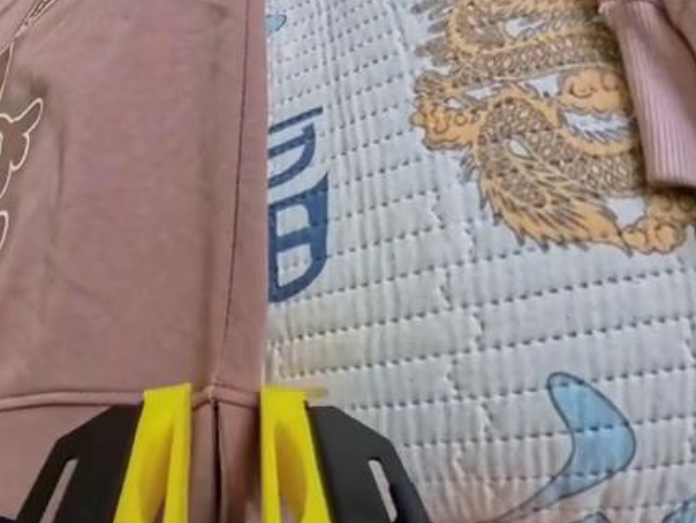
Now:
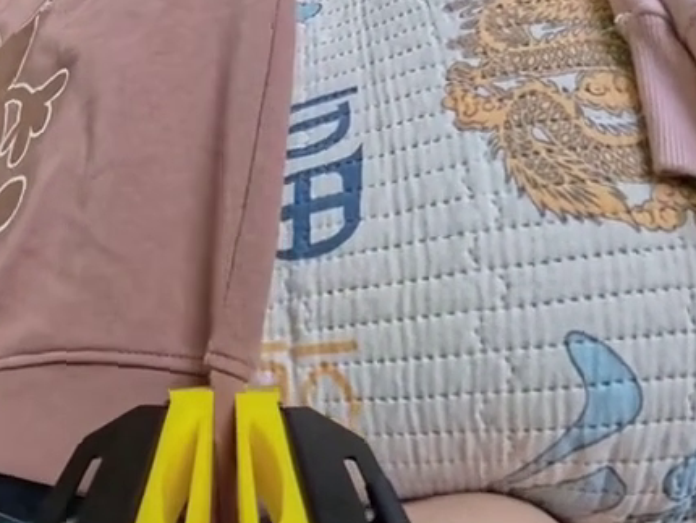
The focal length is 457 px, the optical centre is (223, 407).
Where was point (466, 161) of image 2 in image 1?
[437, 186]
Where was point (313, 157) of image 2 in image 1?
[278, 189]
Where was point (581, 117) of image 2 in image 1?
[564, 125]
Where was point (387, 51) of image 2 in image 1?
[352, 63]
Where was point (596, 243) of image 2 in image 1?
[582, 272]
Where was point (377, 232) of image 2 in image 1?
[345, 270]
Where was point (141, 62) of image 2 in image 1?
[108, 92]
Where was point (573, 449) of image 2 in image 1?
[560, 497]
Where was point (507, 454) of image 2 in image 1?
[490, 500]
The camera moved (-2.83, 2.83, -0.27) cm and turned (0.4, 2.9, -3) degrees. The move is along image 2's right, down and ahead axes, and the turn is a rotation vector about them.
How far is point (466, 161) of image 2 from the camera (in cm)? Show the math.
Same point in image 1: (437, 186)
Lens distortion: too large to triangulate
Estimated depth ≈ 19.5 cm
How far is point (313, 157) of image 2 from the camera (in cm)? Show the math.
Same point in image 1: (278, 189)
Lens distortion: too large to triangulate
Estimated depth ≈ 24.8 cm
